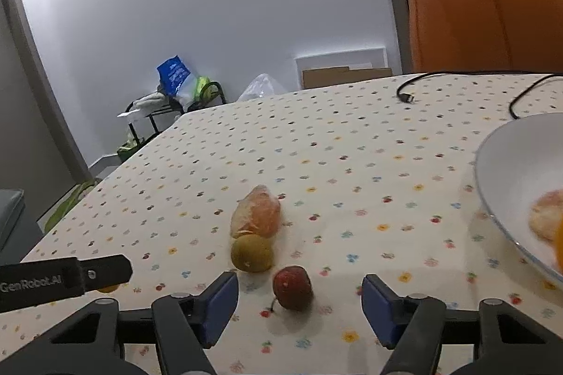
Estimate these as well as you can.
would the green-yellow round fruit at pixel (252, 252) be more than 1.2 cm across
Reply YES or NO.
YES

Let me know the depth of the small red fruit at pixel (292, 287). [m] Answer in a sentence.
Relative to the camera, the small red fruit at pixel (292, 287) sits at a depth of 0.180 m.

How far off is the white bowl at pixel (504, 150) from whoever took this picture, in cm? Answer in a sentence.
In this image, the depth of the white bowl at pixel (504, 150) is roughly 21.6 cm.

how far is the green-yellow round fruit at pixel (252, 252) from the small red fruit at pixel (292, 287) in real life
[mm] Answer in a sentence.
The vector from the small red fruit at pixel (292, 287) to the green-yellow round fruit at pixel (252, 252) has a length of 42 mm.

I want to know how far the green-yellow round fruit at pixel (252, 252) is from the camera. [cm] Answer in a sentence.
From where the picture was taken, the green-yellow round fruit at pixel (252, 252) is about 21.1 cm away.

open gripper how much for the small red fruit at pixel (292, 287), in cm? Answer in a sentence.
Side to side, the width of the small red fruit at pixel (292, 287) is about 2.1 cm.

